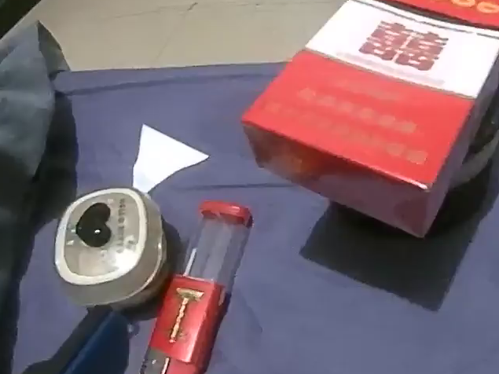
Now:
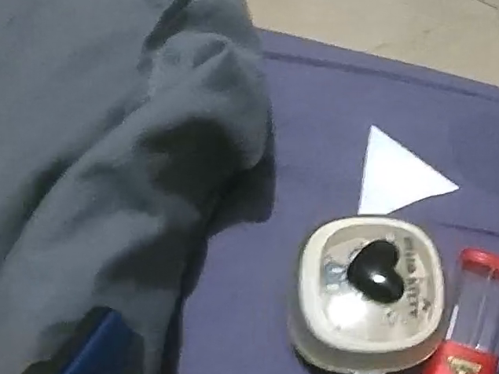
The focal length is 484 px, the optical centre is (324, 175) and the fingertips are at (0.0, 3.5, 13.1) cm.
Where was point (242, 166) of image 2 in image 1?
[27, 175]
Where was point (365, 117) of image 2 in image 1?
[143, 119]
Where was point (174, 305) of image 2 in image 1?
[6, 281]
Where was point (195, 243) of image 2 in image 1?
[20, 238]
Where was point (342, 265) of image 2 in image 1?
[74, 226]
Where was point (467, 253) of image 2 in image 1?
[203, 205]
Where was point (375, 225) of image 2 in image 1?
[103, 195]
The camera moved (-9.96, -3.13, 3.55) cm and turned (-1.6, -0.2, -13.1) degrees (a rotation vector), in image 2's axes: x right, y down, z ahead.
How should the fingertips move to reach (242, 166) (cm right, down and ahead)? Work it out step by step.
Match in image 1: (27, 175)
Lens distortion: too large to triangulate
Depth by eye ≈ 14.8 cm
Right of the camera = (x − centre x) × depth ÷ focal length = (242 − 324) × 14.8 ÷ 484 = -2.5 cm
Down from the camera = (y − centre y) × depth ÷ focal length = (166 − 175) × 14.8 ÷ 484 = -0.3 cm
Offset = (right, down, depth) − fingertips = (-2.5, -0.3, 14.8) − (0.0, 3.5, 13.1) = (-2.5, -3.8, 1.7) cm
Would the fingertips close on that exact spot? no
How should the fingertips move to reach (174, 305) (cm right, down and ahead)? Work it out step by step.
Match in image 1: (6, 281)
Lens distortion: too large to triangulate
Depth by eye ≈ 13.9 cm
Right of the camera ≈ -4.6 cm
Down from the camera ≈ 4.0 cm
Offset = (right, down, depth) − fingertips = (-4.6, 4.0, 13.9) − (0.0, 3.5, 13.1) = (-4.6, 0.5, 0.8) cm
Would the fingertips close on that exact spot? maybe
